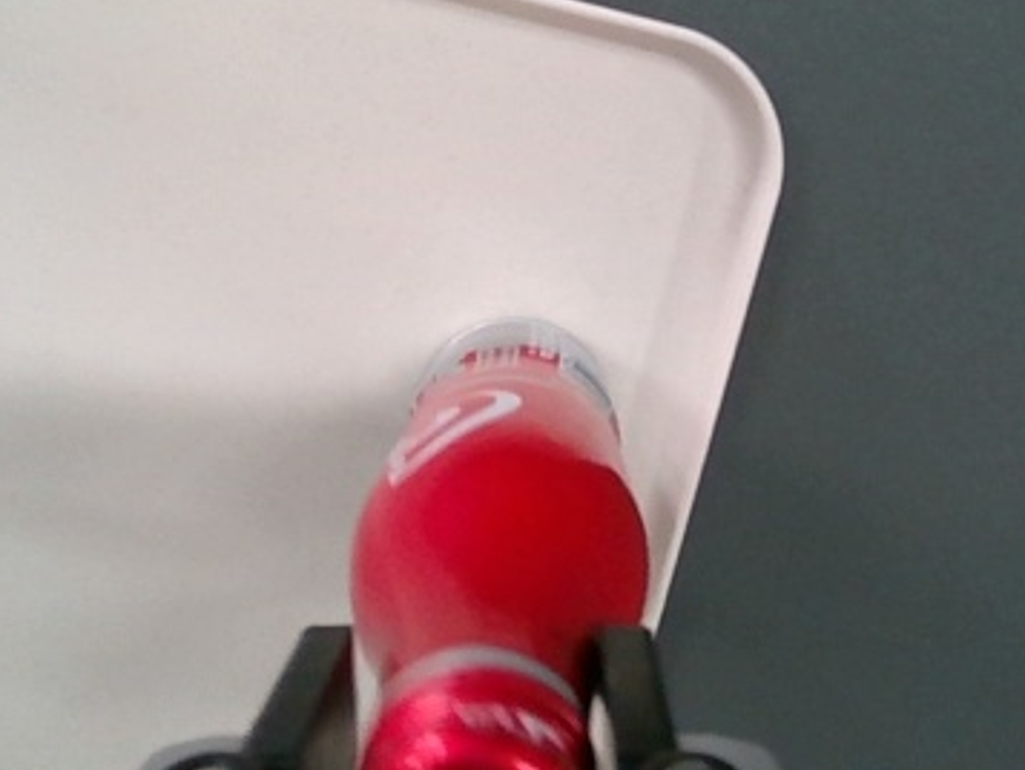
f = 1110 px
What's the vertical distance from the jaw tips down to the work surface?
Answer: 14 centimetres
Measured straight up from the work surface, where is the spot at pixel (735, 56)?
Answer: 0 centimetres
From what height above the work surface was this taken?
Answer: 28 centimetres
